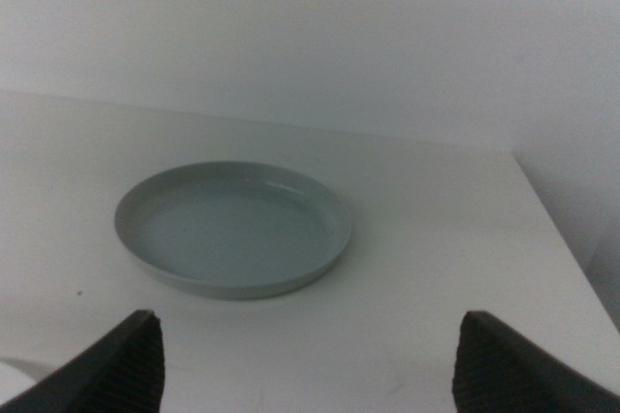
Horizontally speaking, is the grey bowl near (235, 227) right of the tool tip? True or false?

false

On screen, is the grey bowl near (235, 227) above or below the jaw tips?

above

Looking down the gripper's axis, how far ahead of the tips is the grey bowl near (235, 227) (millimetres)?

305 millimeters

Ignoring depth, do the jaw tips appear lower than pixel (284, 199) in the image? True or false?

true

